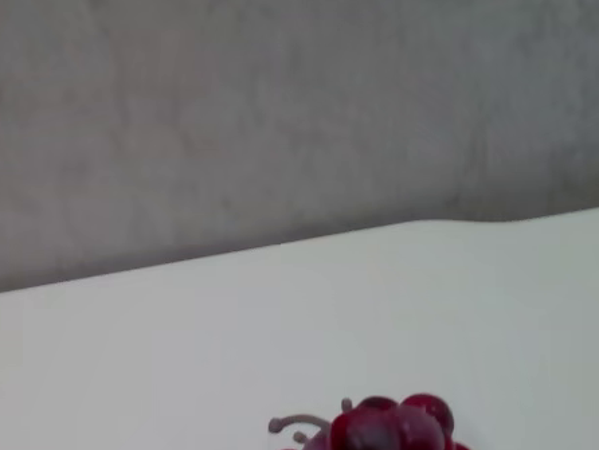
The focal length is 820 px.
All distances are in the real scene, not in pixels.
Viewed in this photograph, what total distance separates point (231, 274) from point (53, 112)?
4.97 inches

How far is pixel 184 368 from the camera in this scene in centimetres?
36.6

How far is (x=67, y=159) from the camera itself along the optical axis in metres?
0.432

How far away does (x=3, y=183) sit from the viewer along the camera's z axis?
433mm

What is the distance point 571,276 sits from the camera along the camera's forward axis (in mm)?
399

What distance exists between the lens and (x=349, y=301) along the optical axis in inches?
15.83

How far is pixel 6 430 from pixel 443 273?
0.219 meters

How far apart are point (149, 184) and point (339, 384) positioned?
17.1cm

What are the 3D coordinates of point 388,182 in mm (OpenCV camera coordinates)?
(51, -25, 469)

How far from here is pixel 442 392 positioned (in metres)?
0.326

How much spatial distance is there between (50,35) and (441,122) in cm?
21.2

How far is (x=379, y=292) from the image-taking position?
407 mm

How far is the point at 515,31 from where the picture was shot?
443 mm

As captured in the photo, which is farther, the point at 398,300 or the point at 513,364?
the point at 398,300

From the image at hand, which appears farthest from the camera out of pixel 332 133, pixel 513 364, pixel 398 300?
pixel 332 133

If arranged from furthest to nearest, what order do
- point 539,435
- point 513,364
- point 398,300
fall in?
1. point 398,300
2. point 513,364
3. point 539,435

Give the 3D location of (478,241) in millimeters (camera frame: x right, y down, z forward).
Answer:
(96, 9, 445)

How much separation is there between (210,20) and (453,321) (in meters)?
0.191

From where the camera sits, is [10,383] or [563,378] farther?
[10,383]

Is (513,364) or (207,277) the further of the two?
(207,277)

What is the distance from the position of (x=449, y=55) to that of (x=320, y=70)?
0.070m

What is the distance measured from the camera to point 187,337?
390 mm

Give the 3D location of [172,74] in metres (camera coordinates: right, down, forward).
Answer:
(-0.065, -0.078, 0.421)
